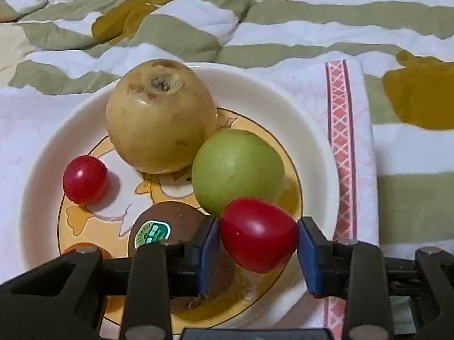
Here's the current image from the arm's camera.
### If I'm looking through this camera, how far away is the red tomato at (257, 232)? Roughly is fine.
Approximately 13 centimeters.

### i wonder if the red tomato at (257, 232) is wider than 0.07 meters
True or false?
false

